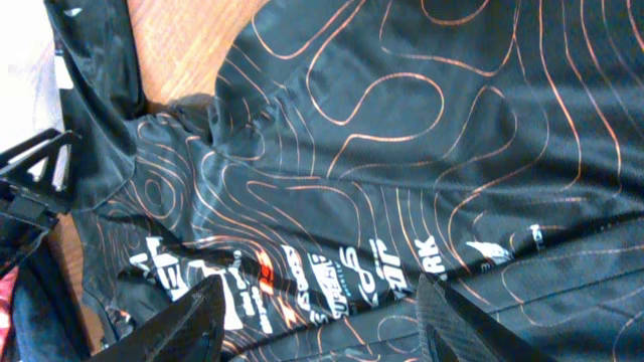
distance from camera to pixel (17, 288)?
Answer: 17in, roughly.
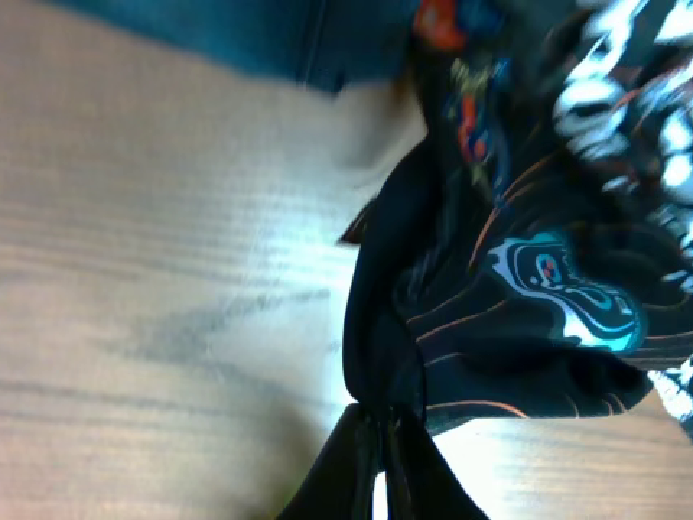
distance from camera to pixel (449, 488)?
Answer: 2in, roughly.
